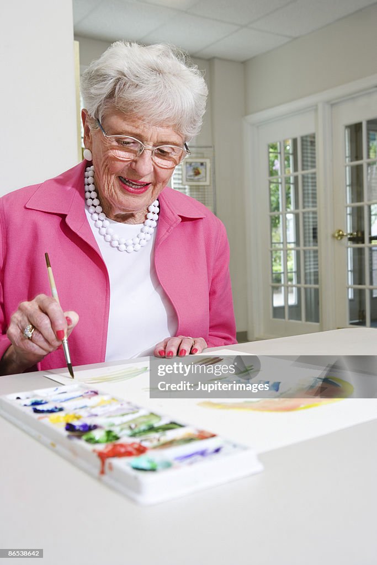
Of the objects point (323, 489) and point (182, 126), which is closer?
point (323, 489)

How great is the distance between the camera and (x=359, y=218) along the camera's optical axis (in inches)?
171

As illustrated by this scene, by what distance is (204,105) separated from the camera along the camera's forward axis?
1291mm

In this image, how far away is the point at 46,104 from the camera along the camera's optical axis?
7.26 feet

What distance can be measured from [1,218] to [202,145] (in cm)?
412

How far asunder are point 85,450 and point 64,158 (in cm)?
193

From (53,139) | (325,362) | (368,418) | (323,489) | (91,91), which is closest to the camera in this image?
(323,489)

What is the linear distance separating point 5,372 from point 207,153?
4351mm

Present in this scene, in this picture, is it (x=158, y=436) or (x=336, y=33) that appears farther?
(x=336, y=33)

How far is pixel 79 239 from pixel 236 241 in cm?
417

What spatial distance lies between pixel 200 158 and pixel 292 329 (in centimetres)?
180

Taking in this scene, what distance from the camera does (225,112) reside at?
520 centimetres

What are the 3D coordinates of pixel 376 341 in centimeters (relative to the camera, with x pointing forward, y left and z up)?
(121, -41, -13)

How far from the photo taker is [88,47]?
4605 millimetres

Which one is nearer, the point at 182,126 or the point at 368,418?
the point at 368,418

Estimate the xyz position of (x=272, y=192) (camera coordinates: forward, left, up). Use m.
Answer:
(5.14, -0.79, 0.84)

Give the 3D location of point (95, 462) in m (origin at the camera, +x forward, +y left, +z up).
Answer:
(0.49, 0.08, -0.16)

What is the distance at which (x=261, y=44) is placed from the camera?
15.8 ft

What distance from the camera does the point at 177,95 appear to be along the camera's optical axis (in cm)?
121

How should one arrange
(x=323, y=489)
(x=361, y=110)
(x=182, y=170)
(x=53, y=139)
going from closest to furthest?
(x=323, y=489), (x=53, y=139), (x=361, y=110), (x=182, y=170)

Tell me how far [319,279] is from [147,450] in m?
4.33

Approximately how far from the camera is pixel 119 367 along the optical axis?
943 millimetres

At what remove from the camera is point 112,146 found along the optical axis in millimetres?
1216
